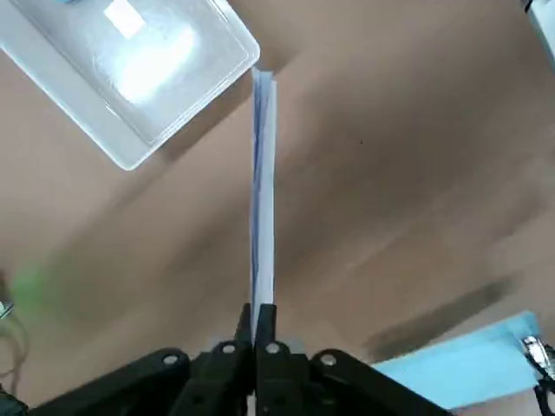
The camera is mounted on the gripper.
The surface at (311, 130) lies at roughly 54.3 centimeters from the camera.
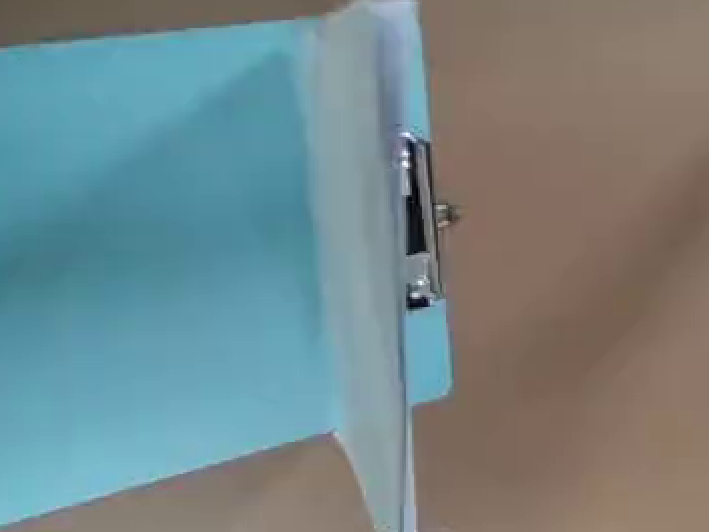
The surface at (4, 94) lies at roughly 36.0 centimeters from the camera.
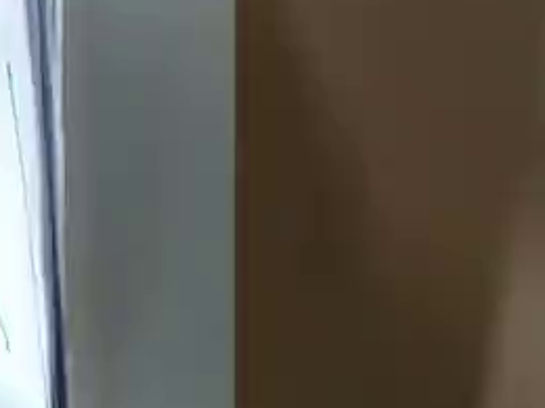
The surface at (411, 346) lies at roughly 25.0 centimeters from the camera.
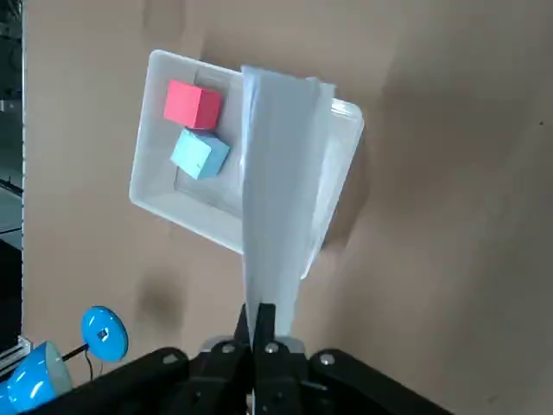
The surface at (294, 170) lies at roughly 20.3 centimeters from the camera.
